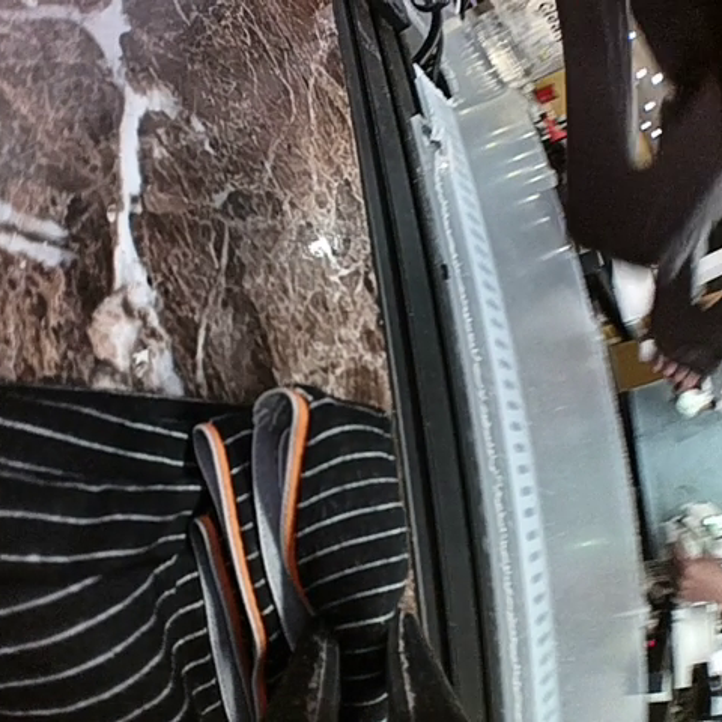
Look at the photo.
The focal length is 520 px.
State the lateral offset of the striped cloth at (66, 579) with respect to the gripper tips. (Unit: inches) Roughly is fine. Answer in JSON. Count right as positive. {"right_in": -2}
